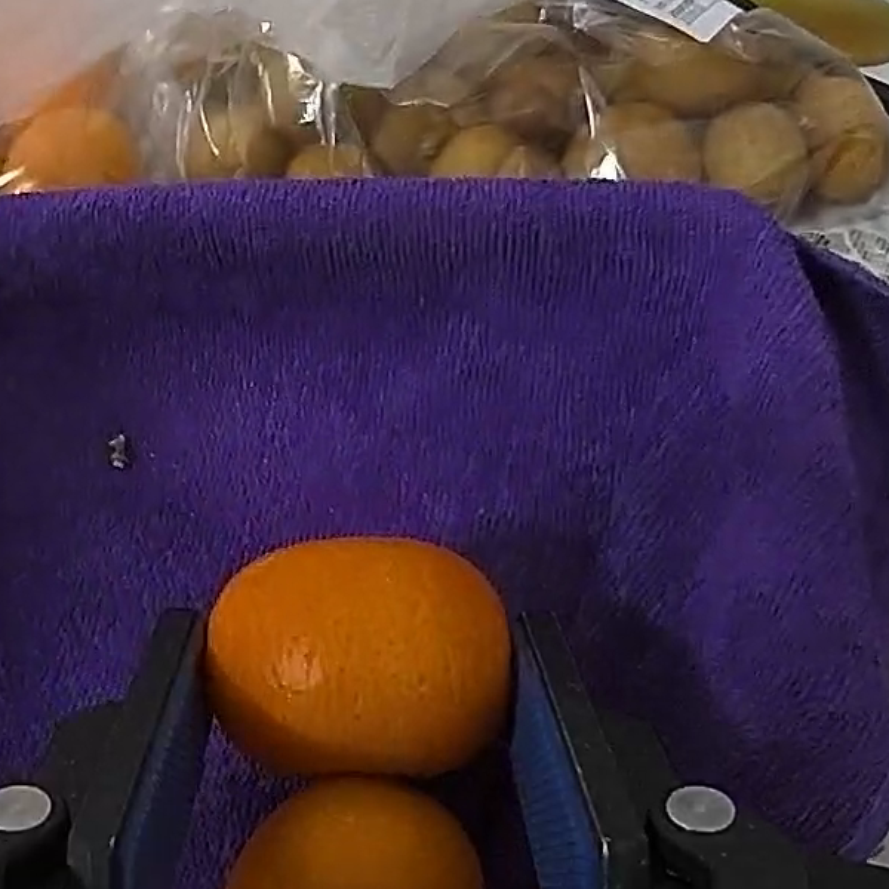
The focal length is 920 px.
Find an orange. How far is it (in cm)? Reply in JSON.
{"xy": [359, 657], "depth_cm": 10.0}
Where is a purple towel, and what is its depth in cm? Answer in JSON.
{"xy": [193, 375], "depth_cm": 16.5}
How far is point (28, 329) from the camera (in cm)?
17.1
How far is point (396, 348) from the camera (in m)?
0.156
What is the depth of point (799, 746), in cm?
9.2
